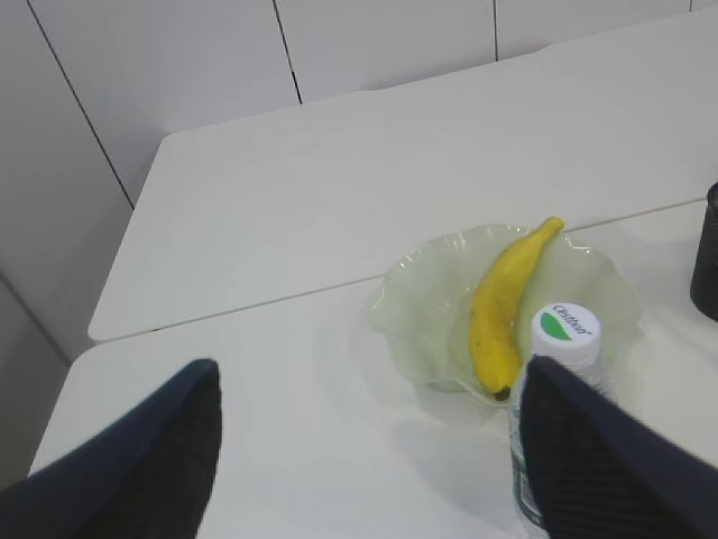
how far between the spot at pixel [221, 34] and the white panelled wall located at [181, 79]
about 0.113 metres
how far between the spot at pixel [323, 70] and the spot at pixel [422, 469]
about 0.805 metres
how far between the spot at pixel [68, 207] and the spot at pixel [384, 401]
about 0.911 metres
how far between the spot at pixel [147, 476] and the spot at pixel [279, 253]
about 0.603 metres
Find the distance between the white panelled wall located at [181, 79] and the camera.
about 1.011 metres
Relative to the spot at pixel [147, 476], how far back does the spot at pixel [221, 34] sit?
about 0.888 metres
